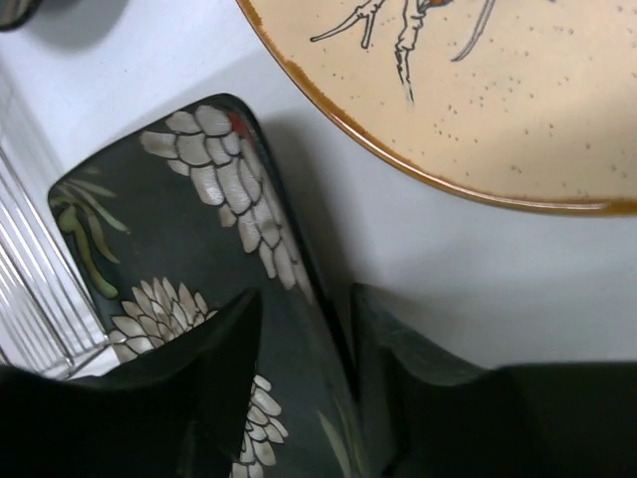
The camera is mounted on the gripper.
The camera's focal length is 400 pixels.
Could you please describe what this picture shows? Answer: A dark gripper is positioned at the edge of a black dish decorated with pale flowers, with a tan, brown-rimmed plate and a metal wire rack nearby on a white surface.
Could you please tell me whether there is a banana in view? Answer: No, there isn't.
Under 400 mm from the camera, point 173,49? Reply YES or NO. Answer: YES
